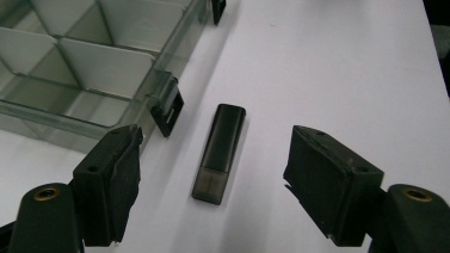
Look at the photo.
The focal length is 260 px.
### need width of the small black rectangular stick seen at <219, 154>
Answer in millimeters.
For the small black rectangular stick seen at <219, 154>, the width is 17 mm.

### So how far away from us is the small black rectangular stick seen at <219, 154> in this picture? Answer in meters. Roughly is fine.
The depth of the small black rectangular stick seen at <219, 154> is 0.14 m.

